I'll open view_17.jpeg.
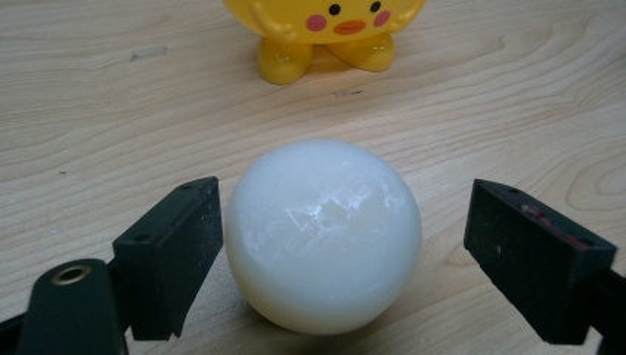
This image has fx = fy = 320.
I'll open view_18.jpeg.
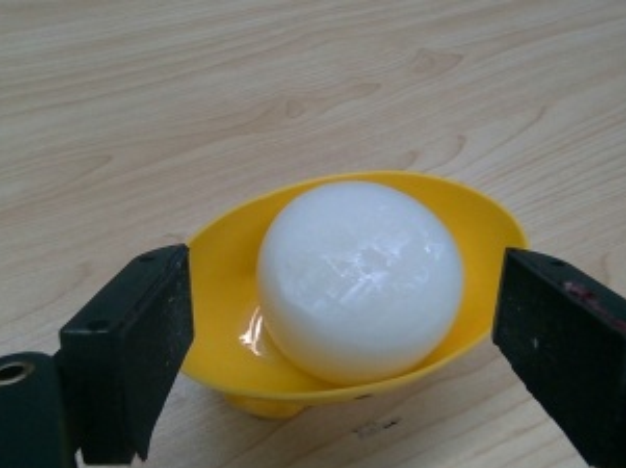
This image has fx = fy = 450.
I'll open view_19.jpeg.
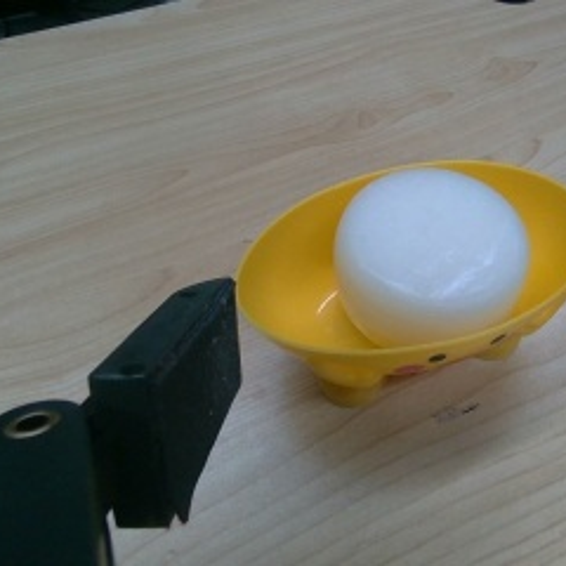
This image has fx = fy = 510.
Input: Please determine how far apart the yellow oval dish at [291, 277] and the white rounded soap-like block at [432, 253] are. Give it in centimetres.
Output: 5.5 centimetres
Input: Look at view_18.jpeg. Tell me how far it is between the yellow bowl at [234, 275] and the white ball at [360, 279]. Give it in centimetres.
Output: 5.0 centimetres
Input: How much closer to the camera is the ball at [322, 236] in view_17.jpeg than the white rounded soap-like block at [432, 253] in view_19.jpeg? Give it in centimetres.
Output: 6.5 centimetres
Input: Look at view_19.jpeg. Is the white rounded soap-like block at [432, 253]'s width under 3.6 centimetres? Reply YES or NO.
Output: NO
